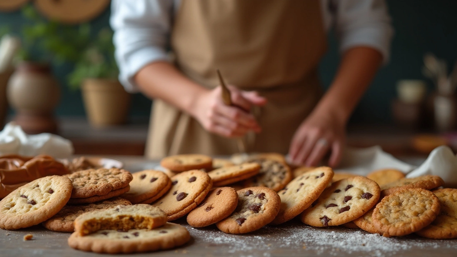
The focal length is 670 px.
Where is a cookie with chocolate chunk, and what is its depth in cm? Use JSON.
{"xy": [342, 202], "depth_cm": 73.4}
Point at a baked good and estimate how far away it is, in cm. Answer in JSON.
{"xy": [405, 211], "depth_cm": 69.6}
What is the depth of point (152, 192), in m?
0.765
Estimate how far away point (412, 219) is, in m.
0.679
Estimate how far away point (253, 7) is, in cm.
109.1
